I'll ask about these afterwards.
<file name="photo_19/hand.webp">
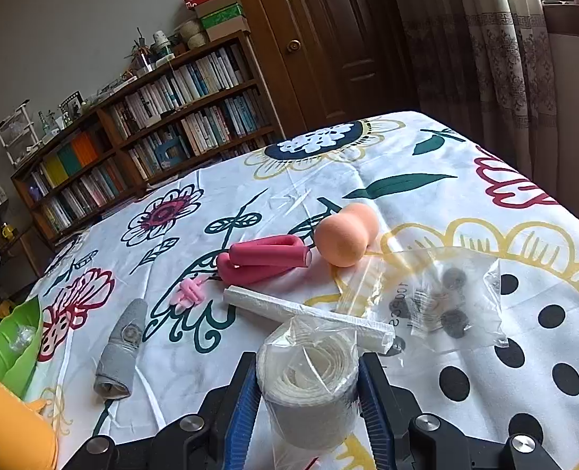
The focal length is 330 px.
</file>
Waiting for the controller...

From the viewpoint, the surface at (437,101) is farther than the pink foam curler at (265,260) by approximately 46 in.
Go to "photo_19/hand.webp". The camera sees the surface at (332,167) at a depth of 16 in.
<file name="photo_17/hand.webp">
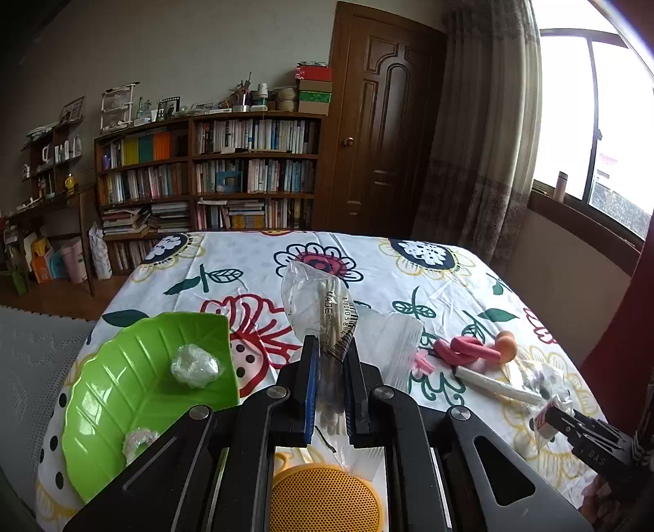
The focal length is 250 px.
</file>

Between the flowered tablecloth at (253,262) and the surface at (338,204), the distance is 57 in.
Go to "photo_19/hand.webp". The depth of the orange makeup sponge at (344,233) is 9 in.
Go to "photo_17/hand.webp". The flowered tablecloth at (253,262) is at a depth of 17 in.
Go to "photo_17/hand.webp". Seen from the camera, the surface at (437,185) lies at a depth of 60 in.
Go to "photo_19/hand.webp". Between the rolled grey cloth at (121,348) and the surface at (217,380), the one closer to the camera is the surface at (217,380).
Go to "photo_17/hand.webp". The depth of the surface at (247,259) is 17 in.
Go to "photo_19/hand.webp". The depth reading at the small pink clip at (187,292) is 11 in.
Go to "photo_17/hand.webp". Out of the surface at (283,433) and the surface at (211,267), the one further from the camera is the surface at (211,267).
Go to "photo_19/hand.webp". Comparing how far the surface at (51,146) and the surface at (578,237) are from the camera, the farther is the surface at (51,146).
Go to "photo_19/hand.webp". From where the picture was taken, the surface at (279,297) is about 9 in away.
